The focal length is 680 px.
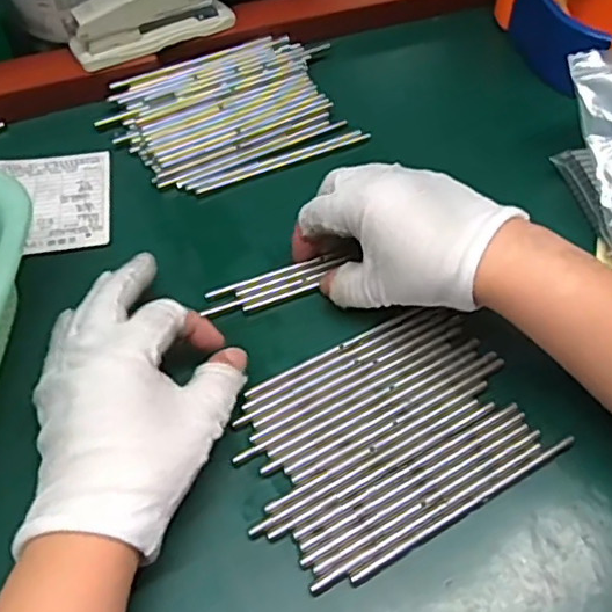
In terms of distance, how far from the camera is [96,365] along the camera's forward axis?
0.33 m

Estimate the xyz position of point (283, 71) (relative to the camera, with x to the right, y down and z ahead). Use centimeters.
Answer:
(-1.8, -18.1, 51.6)

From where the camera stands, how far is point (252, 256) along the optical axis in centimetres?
43.3

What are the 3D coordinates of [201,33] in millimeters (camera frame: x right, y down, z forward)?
(-83, -215, 527)

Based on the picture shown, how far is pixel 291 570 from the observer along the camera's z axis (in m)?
0.33

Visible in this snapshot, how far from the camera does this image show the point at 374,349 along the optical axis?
0.39 metres

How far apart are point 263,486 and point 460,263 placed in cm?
14.8

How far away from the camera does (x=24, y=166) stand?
1.571 ft

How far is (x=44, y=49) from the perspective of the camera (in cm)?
53.7

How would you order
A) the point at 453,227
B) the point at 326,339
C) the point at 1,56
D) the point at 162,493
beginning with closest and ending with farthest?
the point at 162,493, the point at 453,227, the point at 326,339, the point at 1,56

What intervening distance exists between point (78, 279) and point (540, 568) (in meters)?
0.30

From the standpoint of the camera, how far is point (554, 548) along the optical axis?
13.16 inches

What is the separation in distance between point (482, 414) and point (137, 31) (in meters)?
0.36

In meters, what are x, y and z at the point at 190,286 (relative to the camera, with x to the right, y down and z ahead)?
(-0.069, -0.012, 0.418)

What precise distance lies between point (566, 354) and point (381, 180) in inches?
5.33

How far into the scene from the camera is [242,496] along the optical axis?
1.150ft

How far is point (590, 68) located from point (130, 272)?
0.32 m

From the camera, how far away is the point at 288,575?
331mm

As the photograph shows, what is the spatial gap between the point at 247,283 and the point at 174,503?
14.9cm

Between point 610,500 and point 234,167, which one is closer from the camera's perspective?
point 610,500

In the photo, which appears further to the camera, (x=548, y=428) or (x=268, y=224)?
(x=268, y=224)

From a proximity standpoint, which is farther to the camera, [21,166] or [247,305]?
[21,166]

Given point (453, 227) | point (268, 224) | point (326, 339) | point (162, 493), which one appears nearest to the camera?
point (162, 493)
